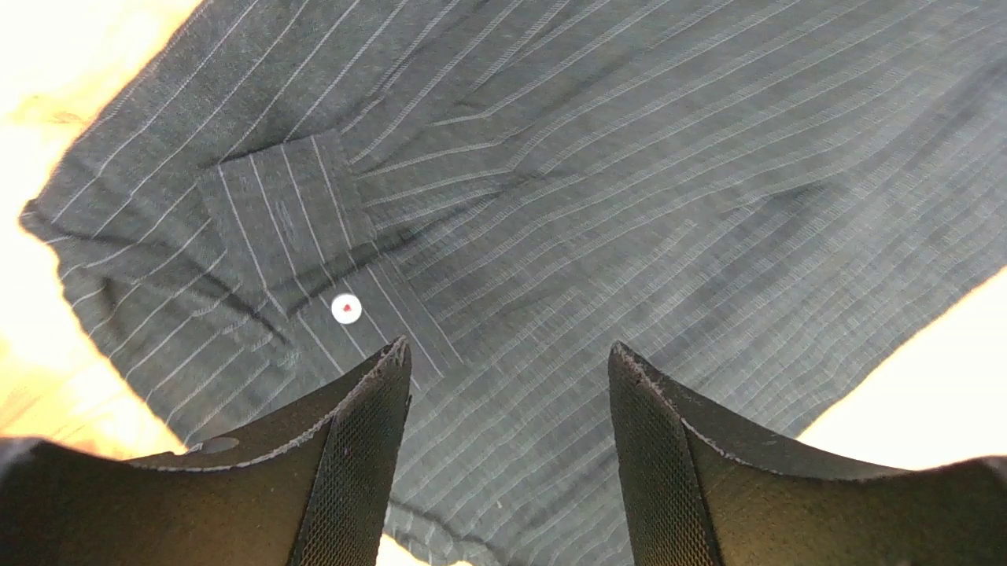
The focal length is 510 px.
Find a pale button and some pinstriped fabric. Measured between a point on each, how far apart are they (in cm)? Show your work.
Pale button: pixel (348, 307), depth: about 22.3 cm
Pinstriped fabric: pixel (687, 178), depth: about 22.2 cm
Gap in the image plane: about 15.8 cm
Depth gap = 22.3 - 22.2 = 0.1 cm
Distance = sqrt(gap in the image plane^2 + depth gap^2) = sqrt(15.8^2 + 0.1^2) = 15.8 cm
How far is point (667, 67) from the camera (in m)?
0.205
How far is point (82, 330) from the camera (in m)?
0.213
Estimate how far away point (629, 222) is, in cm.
22.5
